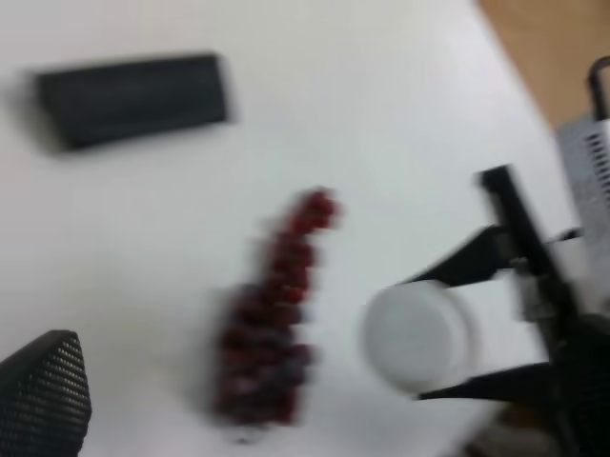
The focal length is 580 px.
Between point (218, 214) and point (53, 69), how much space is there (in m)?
0.194

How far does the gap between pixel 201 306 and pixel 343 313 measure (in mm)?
151

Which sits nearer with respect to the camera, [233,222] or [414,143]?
[233,222]

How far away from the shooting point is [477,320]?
2.249 feet

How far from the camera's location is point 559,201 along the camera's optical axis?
85.5cm

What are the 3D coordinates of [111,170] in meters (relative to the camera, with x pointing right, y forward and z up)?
(-0.176, 0.523, 0.053)

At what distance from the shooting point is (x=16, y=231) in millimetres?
468

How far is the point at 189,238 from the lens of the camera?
54.0 centimetres

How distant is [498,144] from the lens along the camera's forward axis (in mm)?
825

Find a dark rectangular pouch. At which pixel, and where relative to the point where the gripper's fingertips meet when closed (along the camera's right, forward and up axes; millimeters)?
(134, 98), offset (-158, 403, 145)

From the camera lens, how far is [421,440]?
0.595 metres

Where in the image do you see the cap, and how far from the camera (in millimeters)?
(416, 335), 232 millimeters

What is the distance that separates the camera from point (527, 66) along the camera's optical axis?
2.083 metres

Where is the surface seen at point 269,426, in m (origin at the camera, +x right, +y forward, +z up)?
(-0.034, 0.517, -0.174)

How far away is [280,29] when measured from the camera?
0.682 metres

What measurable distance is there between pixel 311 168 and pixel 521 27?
1817 mm

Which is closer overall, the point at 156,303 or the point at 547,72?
the point at 156,303

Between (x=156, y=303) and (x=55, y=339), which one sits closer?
(x=55, y=339)

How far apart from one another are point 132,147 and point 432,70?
1.466 ft
